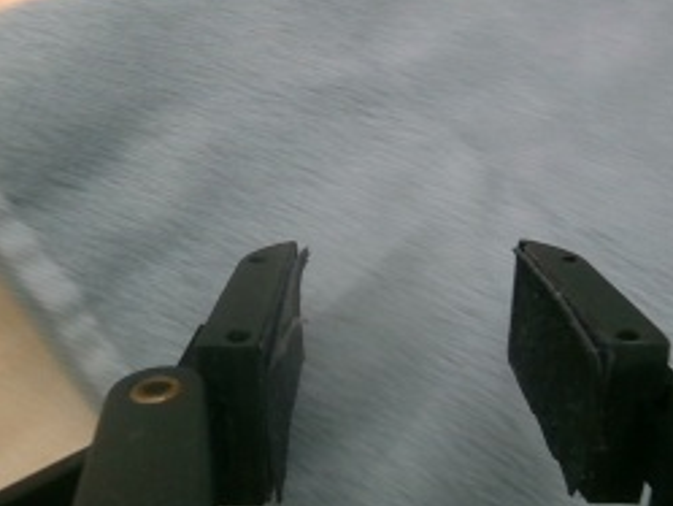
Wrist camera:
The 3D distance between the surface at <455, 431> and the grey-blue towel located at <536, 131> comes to 102 millimetres.
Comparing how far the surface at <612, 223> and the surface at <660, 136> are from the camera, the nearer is the surface at <612, 223>.
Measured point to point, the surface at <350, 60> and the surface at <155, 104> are 61 millimetres apart.
